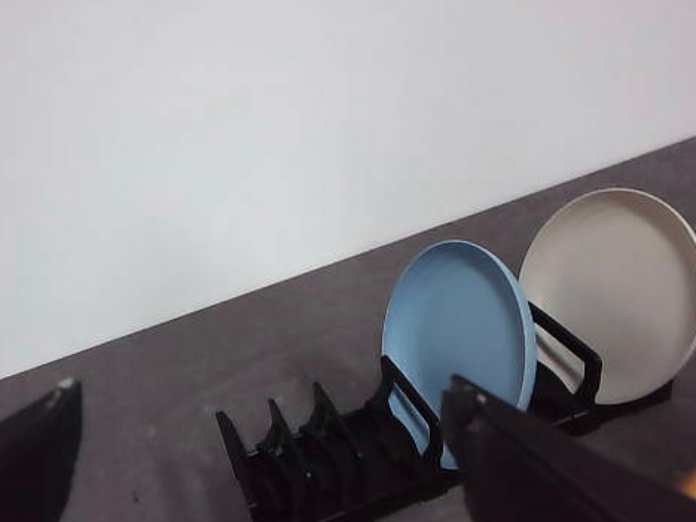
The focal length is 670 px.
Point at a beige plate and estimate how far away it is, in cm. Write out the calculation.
Location: (617, 293)
Endpoints: (570, 203), (680, 369)
Apparent size = sqrt((680 - 570)**2 + (369 - 203)**2) = 199 px
True size ~ 18.3 cm
Distance = focal length * true size / apparent size = 670 * 18.3 / 199 = 61.6 cm
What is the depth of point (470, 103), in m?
0.89
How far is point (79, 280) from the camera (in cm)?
86.3
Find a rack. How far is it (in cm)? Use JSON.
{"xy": [342, 472], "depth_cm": 61.4}
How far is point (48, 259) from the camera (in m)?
0.84
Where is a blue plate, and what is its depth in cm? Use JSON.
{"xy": [460, 330], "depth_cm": 61.9}
